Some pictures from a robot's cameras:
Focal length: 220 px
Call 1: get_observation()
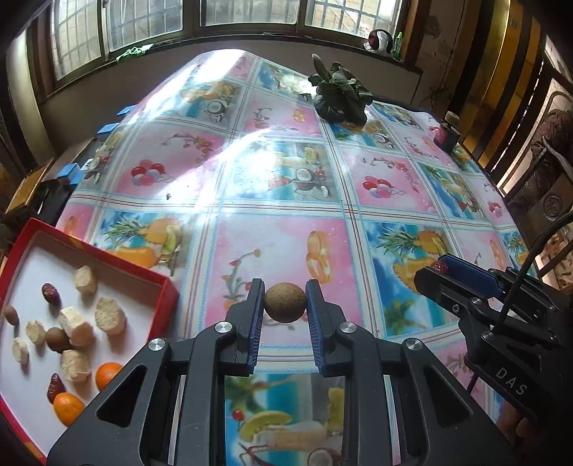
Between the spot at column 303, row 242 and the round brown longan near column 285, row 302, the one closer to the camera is the round brown longan near column 285, row 302.
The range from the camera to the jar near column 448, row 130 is 355 mm.
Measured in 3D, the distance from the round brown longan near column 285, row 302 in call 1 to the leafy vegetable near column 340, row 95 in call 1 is 398 mm.
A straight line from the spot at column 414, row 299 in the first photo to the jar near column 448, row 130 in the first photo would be 421 mm long.
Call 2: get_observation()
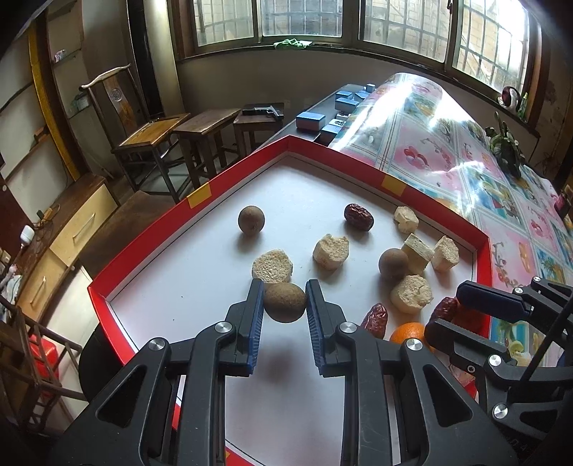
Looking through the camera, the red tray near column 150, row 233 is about 152 mm away.
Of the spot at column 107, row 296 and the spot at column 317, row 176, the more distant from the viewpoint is the spot at column 317, row 176.
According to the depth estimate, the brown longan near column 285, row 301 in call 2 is 106 mm from the camera.
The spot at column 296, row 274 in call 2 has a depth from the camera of 156 mm.
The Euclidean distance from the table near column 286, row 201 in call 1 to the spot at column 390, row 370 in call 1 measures 196 mm.
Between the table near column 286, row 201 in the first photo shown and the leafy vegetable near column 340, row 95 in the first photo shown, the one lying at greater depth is the leafy vegetable.
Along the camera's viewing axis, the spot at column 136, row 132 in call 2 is 1117 mm out.
